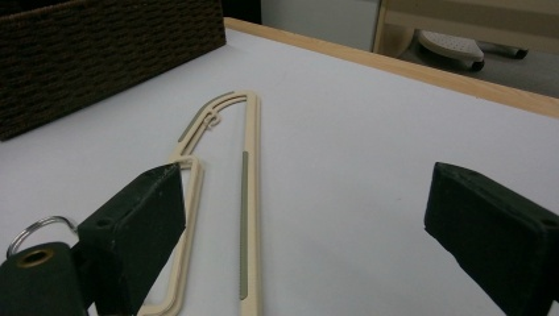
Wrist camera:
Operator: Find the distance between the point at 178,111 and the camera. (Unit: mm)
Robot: 381 mm
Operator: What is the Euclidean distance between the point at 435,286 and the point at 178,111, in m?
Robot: 0.340 m
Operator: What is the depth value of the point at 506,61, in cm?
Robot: 167.6 cm
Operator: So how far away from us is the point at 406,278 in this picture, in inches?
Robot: 8.1 in
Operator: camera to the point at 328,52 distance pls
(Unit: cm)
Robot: 53.3 cm
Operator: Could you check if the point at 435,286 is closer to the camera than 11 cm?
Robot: no
